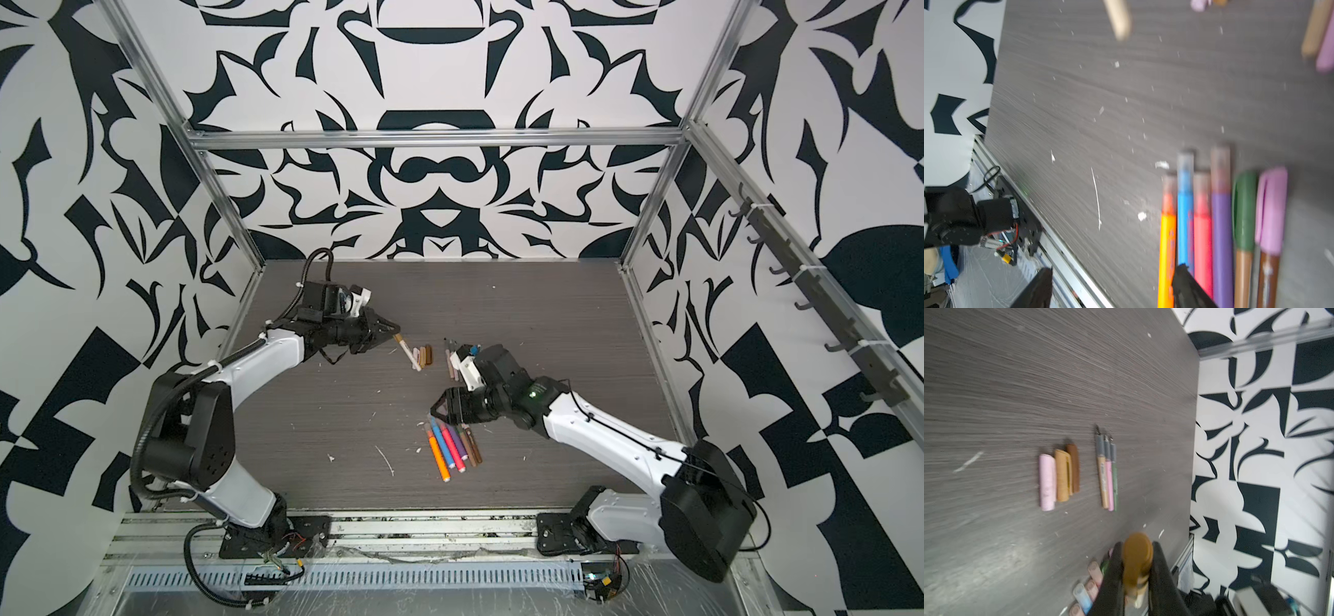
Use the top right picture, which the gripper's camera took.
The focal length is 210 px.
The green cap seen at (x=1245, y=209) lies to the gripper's right.
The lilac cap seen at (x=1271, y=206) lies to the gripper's right.
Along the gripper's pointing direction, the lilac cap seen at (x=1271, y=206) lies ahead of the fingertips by 2.3 in.
